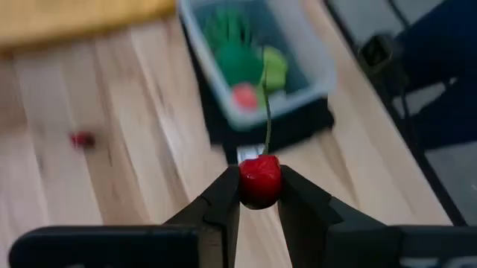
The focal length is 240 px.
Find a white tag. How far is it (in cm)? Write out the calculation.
Location: (247, 152)
Opposite edges: (237, 155), (263, 151)
Size in pixels = √((263 - 237)² + (155 - 151)²) = 26 px
True size ≈ 3.3 cm
Distance from the camera = focal length × true size / size in pixels = 240 × 3.3 / 26 = 30.5 cm
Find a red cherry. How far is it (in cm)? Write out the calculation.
Location: (261, 172)
Opposite edges: (259, 155), (261, 208)
Size in pixels = √((261 - 259)² + (208 - 155)²) = 53 px
True size ≈ 2.1 cm
Distance from the camera = focal length × true size / size in pixels = 240 × 2.1 / 53 = 9.5 cm
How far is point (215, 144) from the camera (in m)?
0.30
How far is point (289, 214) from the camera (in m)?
0.09
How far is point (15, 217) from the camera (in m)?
0.23
